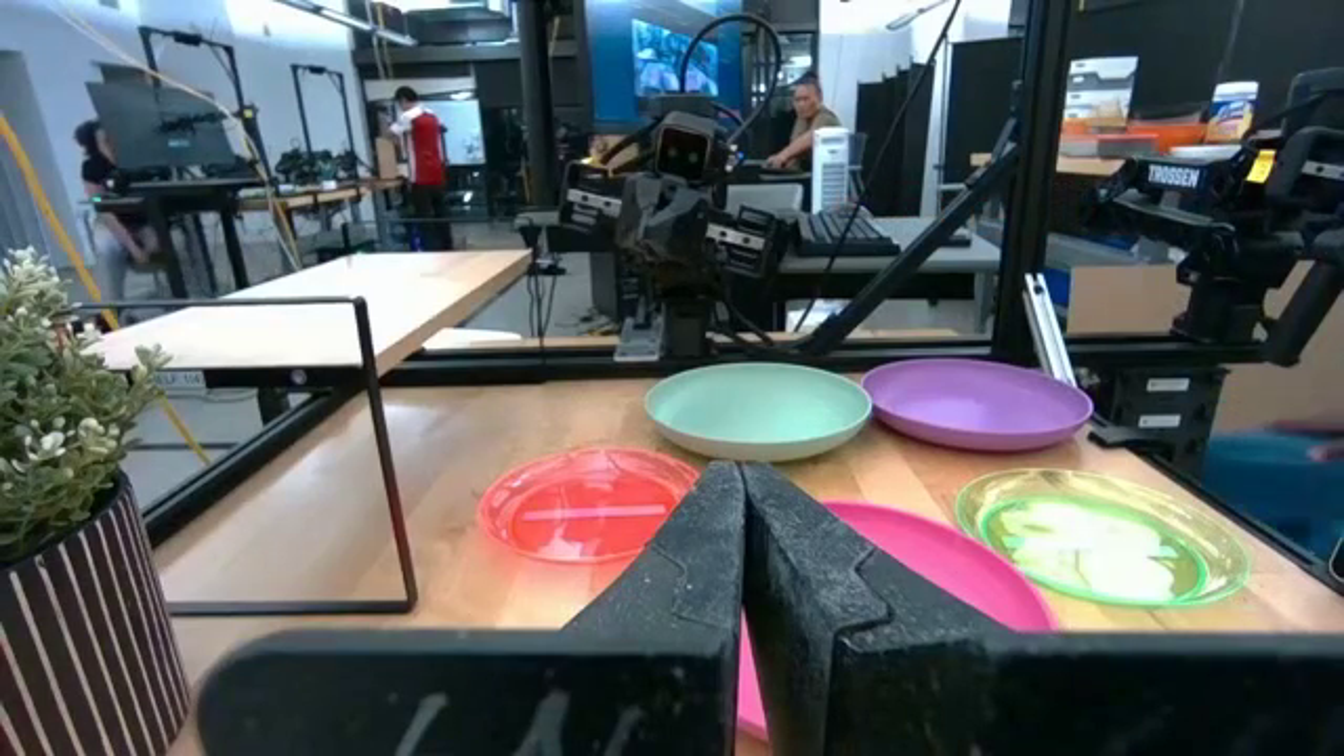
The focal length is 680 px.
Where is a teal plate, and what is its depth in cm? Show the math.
Location: (748, 410)
Endpoints: (647, 412), (870, 412)
Size in pixels = 870 − 647 = 223 px
True size ≈ 19.2 cm
Distance from the camera = focal length × true size ÷ size in pixels = 680 × 19.2 ÷ 223 = 58.5 cm
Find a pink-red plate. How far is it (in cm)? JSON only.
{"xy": [958, 565], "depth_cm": 38.1}
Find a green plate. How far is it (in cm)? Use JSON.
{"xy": [1099, 536], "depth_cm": 43.1}
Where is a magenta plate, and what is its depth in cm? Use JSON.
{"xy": [973, 406], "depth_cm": 64.0}
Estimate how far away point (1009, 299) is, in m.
0.739
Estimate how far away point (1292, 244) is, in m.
0.712
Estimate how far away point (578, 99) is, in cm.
110.8
